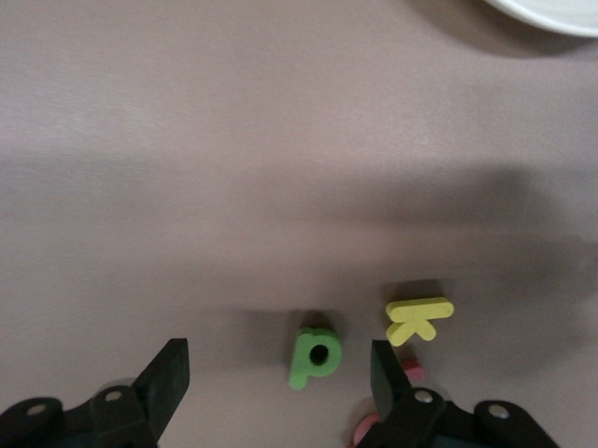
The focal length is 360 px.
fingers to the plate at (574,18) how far About 7.6 in
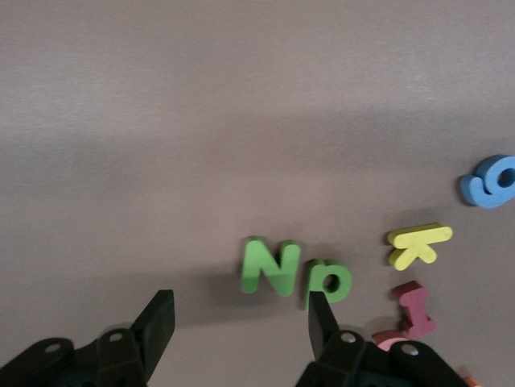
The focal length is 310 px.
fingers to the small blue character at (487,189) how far About 5.9 in
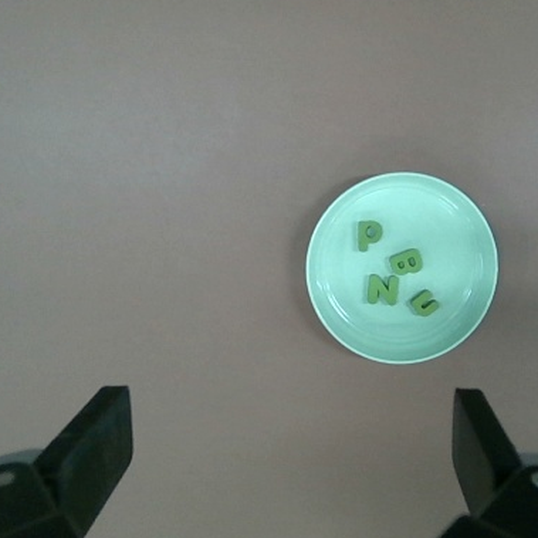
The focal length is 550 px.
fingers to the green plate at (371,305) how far About 17.1 in
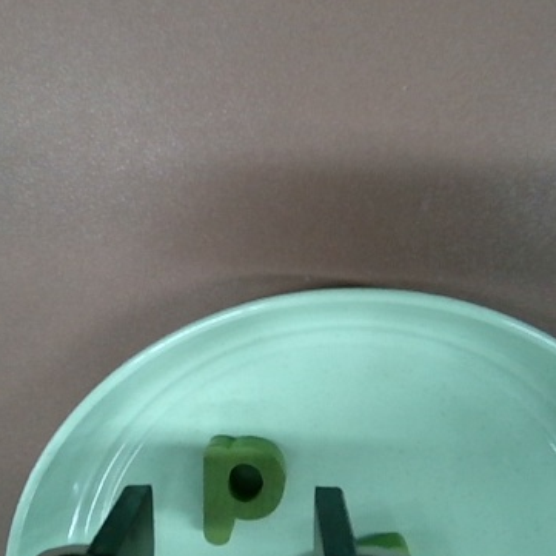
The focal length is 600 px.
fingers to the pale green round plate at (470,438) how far About 3.0 in
